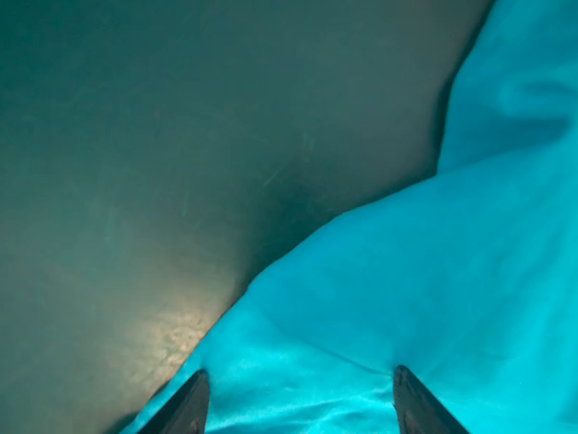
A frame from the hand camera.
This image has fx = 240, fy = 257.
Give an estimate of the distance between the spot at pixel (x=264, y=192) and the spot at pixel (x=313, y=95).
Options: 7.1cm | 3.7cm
3.7cm
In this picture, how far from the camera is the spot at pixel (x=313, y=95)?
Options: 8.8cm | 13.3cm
8.8cm
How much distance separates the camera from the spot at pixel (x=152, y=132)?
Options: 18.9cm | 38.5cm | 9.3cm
9.3cm
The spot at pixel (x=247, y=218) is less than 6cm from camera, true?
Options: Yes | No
No
